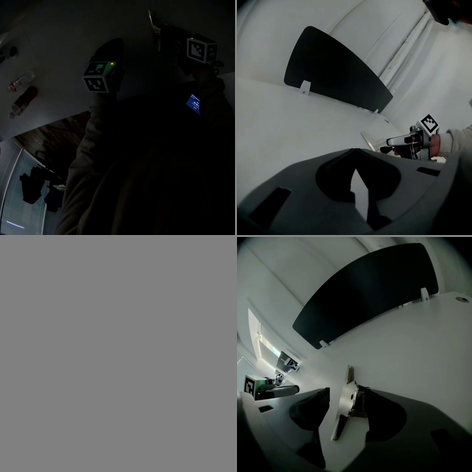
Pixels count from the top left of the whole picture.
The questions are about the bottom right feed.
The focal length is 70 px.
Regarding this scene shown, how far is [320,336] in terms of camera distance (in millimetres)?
369

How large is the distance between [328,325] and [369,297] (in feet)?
0.756

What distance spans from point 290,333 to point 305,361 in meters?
0.297

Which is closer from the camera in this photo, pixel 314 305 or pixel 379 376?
pixel 379 376

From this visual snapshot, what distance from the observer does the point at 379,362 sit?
165 millimetres

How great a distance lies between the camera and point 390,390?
115mm

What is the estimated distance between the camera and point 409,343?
149 millimetres

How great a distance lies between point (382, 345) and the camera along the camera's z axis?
195 millimetres

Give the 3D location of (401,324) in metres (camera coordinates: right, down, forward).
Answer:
(0.157, -0.096, 0.198)

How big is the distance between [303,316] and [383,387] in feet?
1.438

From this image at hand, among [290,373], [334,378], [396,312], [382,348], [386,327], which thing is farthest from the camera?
[290,373]

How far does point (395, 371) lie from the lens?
13.2cm

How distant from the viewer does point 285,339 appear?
48.3cm

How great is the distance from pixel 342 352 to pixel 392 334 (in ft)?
0.639

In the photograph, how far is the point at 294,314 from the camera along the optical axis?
34.9cm

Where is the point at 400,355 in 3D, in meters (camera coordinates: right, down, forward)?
(0.105, 0.002, 0.146)

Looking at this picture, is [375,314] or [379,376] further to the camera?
[375,314]
